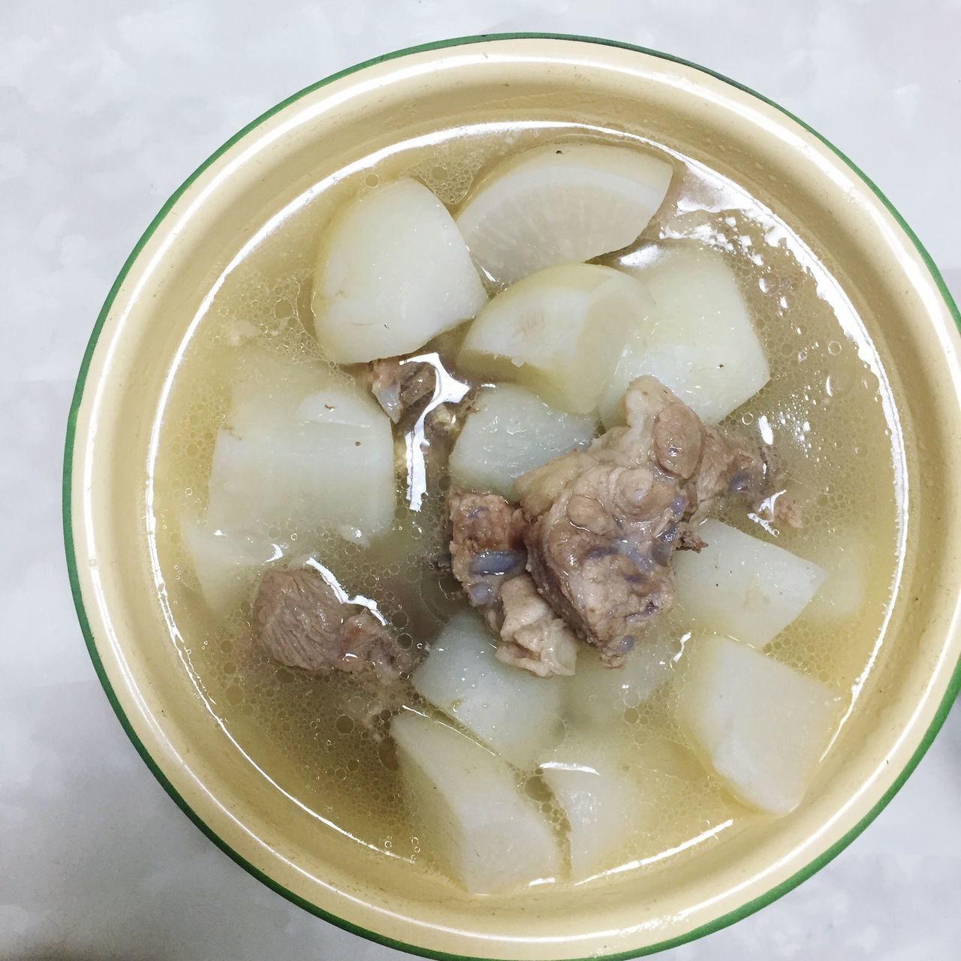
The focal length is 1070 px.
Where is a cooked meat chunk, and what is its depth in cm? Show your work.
Pixel: (630, 515)
Opposite edges: (560, 613), (696, 417)
Apparent size = sqrt((696 - 560)^2 + (613 - 417)^2) = 239 px
True size: about 5.1 cm
Depth = focal length * true size / apparent size = 1070 * 5.1 / 239 = 22.8 cm
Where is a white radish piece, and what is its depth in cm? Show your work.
Pixel: (561, 206)
Opposite edges: (465, 237), (671, 172)
Apparent size = sqrt((671 - 465)^2 + (237 - 172)^2) = 216 px
True size: about 4.9 cm
Depth = focal length * true size / apparent size = 1070 * 4.9 / 216 = 24.3 cm
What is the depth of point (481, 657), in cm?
24.4
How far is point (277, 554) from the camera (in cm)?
24.9
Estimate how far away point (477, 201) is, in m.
0.247
